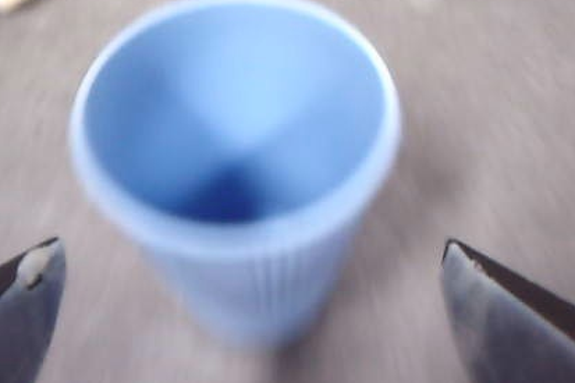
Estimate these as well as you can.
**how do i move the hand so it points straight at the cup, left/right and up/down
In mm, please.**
6 mm left / 4 mm up

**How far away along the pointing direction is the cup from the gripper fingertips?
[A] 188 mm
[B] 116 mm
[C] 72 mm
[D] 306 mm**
C

